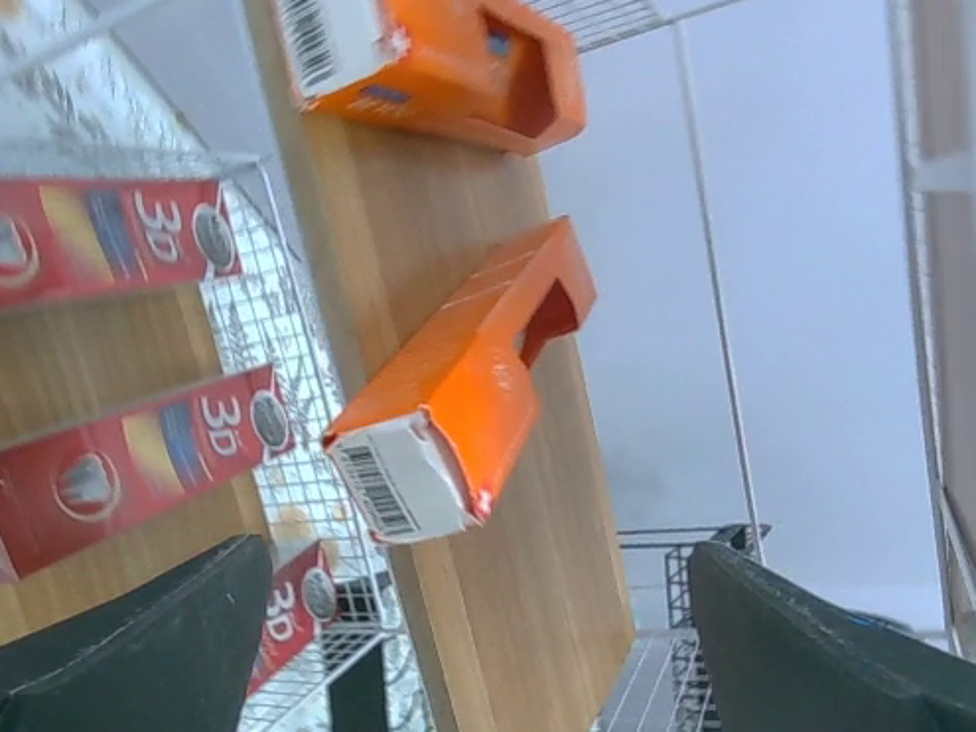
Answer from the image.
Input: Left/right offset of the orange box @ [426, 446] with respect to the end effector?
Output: About 0.5 inches left, I think.
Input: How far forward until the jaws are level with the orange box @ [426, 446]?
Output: The orange box @ [426, 446] is 1.6 inches ahead.
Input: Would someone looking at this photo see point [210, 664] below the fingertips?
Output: Yes.
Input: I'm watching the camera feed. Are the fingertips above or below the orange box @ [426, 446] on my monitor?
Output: In the image, the fingertips are below the orange box @ [426, 446].
